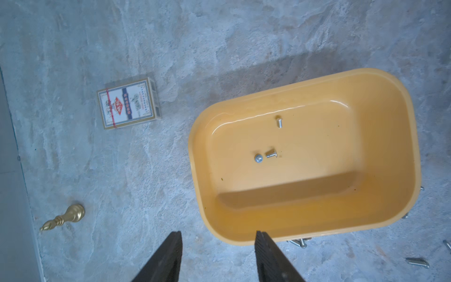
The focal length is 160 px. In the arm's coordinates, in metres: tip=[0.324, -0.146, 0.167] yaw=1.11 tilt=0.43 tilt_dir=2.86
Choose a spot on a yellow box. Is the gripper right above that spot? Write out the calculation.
Yellow box: at (400, 117)
Going straight down, the gripper lands at: (227, 177)
Gap right in the picture ≈ 0.187 m
Gap up in the picture ≈ 0.077 m
Picture right, in the arm's axes = (cos(yaw), sin(yaw)) = (cos(1.11), sin(1.11)) = (0.445, 0.896)
Picture up, in the arm's axes = (-sin(yaw), cos(yaw)) = (-0.896, 0.445)
Move = gap right × picture right + gap up × picture up = 0.187 × (0.445, 0.896) + 0.077 × (-0.896, 0.445) = (0.014, 0.202) m
New position = tip + move = (0.324, -0.146) + (0.014, 0.202) = (0.338, 0.056) m
Length of the move = √(0.014² + 0.202²) = 0.202 m
Lined up (within 0.02 m)? 0.202 ≥ 0.02, so no
